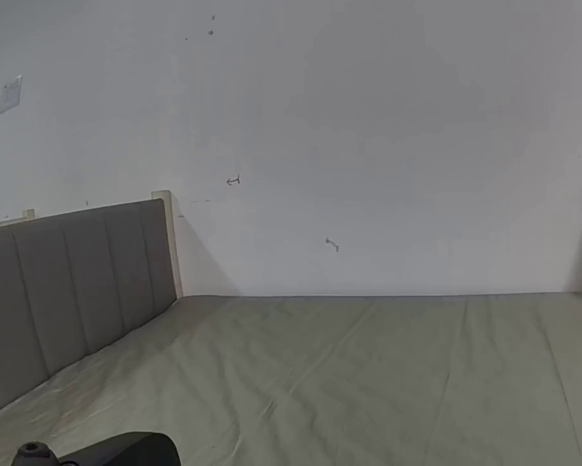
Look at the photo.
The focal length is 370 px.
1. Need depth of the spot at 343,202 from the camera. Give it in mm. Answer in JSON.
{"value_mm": 1164}
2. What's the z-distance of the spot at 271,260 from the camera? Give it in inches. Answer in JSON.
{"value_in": 49.8}
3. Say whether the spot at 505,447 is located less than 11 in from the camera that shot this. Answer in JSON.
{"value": false}
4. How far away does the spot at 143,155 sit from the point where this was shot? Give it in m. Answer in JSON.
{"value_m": 1.354}
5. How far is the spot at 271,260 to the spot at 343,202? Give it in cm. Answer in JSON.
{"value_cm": 31.7}
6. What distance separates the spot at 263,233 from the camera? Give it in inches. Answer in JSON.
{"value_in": 49.6}
